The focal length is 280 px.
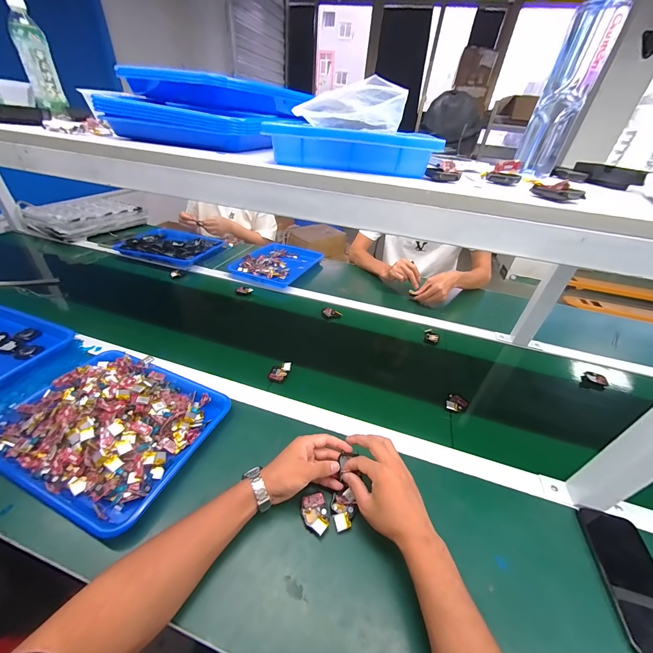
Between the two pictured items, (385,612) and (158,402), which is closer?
(385,612)

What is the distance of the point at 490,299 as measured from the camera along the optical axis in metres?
1.009

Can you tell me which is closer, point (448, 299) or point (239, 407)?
point (239, 407)

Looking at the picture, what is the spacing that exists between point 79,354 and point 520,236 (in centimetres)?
84.4

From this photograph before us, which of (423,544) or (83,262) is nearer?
(423,544)

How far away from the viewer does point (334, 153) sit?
35.1 cm

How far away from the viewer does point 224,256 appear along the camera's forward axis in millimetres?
1101

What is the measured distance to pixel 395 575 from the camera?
0.360 m

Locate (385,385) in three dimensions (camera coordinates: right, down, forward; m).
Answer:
(0.267, 0.267, 1.286)

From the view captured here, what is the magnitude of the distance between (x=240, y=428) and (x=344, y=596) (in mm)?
283

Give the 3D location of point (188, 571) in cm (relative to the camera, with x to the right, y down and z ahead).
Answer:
(-15.8, 28.1, 32.6)

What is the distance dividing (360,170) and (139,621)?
560 mm

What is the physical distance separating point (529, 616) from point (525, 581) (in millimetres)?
35

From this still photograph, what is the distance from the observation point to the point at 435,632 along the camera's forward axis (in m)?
0.289

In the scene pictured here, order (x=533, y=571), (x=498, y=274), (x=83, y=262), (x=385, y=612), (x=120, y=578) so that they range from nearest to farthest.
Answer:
(x=120, y=578) < (x=385, y=612) < (x=533, y=571) < (x=83, y=262) < (x=498, y=274)

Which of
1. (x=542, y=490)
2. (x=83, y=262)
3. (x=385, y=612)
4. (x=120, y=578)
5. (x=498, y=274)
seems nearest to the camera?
(x=120, y=578)

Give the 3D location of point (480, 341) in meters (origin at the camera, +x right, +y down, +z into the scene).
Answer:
(0.439, 0.042, 0.807)

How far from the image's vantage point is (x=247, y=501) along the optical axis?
1.226 feet

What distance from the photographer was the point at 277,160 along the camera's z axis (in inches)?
14.38

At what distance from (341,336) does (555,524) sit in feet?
3.143

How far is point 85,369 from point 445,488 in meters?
0.694

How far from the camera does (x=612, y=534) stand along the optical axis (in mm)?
421

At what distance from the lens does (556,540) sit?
0.406 meters
